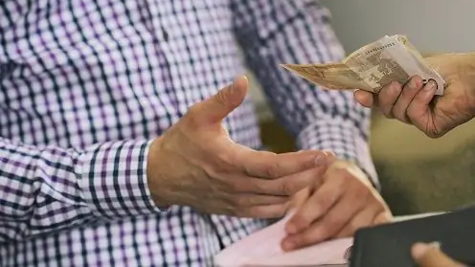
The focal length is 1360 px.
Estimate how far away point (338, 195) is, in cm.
141.9
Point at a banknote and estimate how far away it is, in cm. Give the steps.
Pixel: (372, 67)
Endpoints: (283, 67), (427, 63)
Apparent size = sqrt((427 - 283)**2 + (67 - 63)**2) = 144 px
Actual size ~ 12.5 cm
Distance = focal length * actual size / apparent size = 1360 * 12.5 / 144 = 118.1 cm
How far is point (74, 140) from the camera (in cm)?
136.6
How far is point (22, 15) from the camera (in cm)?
136.2
